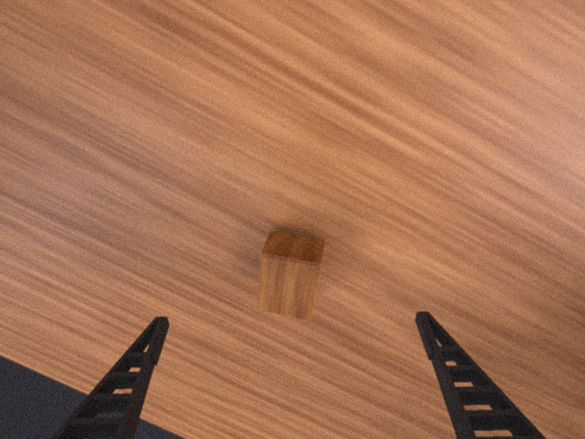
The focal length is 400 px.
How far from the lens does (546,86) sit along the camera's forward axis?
0.434 feet

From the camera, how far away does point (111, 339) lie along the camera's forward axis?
0.776 ft

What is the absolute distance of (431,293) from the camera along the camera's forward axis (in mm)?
182

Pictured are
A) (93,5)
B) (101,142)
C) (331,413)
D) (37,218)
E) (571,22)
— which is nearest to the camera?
(571,22)

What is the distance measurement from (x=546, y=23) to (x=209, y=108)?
11.8cm

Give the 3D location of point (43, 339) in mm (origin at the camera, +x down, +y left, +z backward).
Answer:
(75, 156, -248)

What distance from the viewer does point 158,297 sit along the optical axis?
0.697ft

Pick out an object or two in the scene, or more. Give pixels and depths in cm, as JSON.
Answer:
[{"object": "block", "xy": [289, 275], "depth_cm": 16.5}]

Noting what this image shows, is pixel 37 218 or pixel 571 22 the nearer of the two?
pixel 571 22

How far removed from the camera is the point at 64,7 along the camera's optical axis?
0.477ft

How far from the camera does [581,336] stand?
0.18 metres

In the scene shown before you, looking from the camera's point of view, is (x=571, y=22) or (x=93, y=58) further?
(x=93, y=58)

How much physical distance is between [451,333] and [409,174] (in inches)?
3.43

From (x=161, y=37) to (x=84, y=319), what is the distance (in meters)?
0.17

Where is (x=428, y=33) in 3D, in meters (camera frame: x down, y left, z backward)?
(-0.061, -0.045, -0.130)

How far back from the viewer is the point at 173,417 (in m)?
0.27

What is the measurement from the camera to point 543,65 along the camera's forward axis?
129 mm

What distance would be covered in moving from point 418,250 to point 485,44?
0.272 ft
